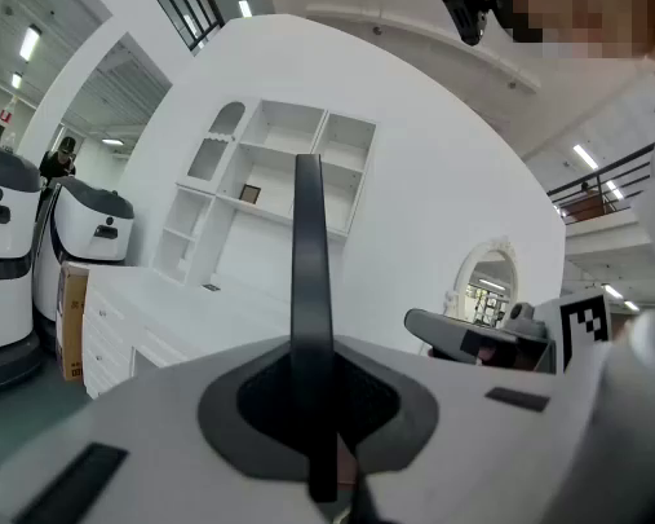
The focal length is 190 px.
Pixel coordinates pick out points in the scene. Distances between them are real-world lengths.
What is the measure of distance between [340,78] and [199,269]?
1.664 m

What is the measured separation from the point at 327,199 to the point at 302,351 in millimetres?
1072

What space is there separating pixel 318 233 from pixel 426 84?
1.915 metres

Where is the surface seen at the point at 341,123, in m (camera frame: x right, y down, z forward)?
(0.093, -0.753, 0.915)

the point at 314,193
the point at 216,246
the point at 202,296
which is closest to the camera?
the point at 314,193

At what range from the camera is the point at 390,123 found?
43.44 inches

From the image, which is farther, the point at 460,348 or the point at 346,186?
the point at 346,186

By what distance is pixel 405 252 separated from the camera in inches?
42.71

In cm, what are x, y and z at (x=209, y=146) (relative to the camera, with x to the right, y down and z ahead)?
(-64.1, -62.7, 84.3)

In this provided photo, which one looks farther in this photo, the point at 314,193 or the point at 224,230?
the point at 224,230

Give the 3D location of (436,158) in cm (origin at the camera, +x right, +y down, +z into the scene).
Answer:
(72.8, -65.7, 110.0)

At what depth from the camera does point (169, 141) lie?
3.619ft

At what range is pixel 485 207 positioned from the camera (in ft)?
3.611

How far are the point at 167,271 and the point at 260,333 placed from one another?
2.284 ft

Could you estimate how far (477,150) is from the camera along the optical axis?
111.1 cm

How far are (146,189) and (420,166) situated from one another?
2024 millimetres

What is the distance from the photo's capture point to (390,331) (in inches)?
42.41

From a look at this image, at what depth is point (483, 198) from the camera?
1102mm

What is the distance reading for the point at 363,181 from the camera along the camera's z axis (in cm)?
84.4

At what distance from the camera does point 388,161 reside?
43.12 inches

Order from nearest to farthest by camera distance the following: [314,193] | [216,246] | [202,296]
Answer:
1. [314,193]
2. [202,296]
3. [216,246]

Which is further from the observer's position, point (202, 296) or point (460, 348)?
point (202, 296)

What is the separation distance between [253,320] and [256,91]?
1.616 m
